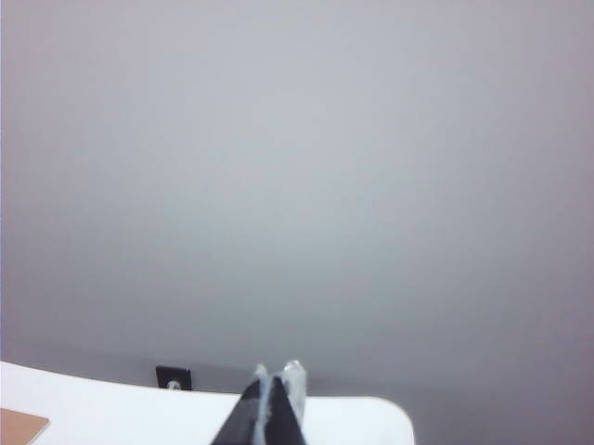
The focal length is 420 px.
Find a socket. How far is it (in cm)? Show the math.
Location: (174, 376)
Opposite edges: (156, 376), (191, 379)
Apparent span = √((191 - 156)² + (379 - 376)²) = 35 px
Real span ≈ 9.2 cm
Depth = focal length · real span / apparent span = 420 · 9.2 / 35 = 110.4 cm
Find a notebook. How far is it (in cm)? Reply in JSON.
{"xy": [20, 425], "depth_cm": 52.4}
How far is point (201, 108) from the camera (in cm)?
82.0
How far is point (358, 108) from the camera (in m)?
0.768
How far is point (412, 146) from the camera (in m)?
0.771
